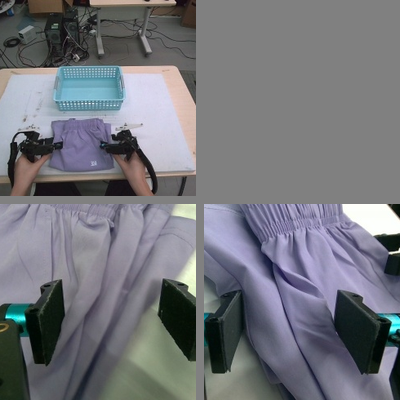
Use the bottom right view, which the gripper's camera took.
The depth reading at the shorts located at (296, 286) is 4.4 inches.
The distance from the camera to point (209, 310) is 3.8 inches.
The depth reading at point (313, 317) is 3.7 inches.
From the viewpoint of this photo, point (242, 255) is 3.8 inches away.
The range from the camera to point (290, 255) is 4.7 inches.
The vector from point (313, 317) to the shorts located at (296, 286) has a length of 1.0 inches.
